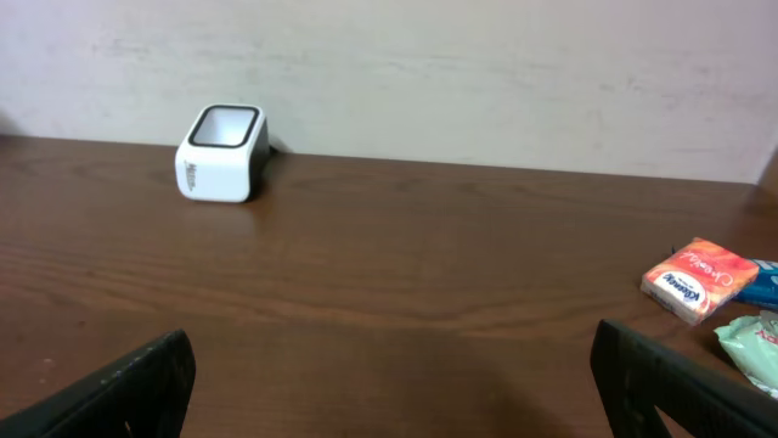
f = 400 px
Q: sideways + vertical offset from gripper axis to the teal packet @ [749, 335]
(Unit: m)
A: Right by 0.265 meters, down by 0.126 meters.
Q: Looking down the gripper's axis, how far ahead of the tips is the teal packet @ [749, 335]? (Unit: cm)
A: ~15.5 centimeters.
